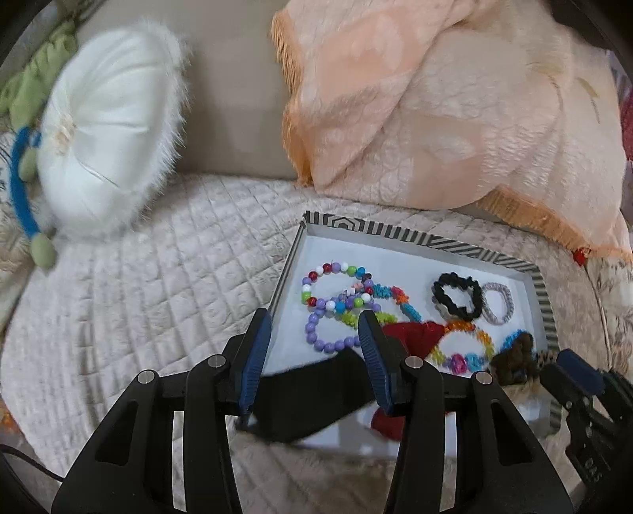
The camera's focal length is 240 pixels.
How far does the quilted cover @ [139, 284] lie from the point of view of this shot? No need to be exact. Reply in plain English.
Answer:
The distance from the camera to the quilted cover @ [139, 284] is 24 centimeters.
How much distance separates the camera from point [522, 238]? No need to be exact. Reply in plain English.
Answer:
Point [522, 238] has a depth from the camera of 31 centimeters.
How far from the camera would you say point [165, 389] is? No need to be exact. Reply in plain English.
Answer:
Relative to the camera, point [165, 389] sits at a depth of 6 centimeters.
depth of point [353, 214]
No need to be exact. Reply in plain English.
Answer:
From the lens, point [353, 214] is about 32 centimeters away.
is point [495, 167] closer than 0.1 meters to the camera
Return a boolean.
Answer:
false
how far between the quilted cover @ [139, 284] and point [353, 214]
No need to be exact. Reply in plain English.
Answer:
The estimated distance from point [353, 214] to the quilted cover @ [139, 284] is 29 centimeters.
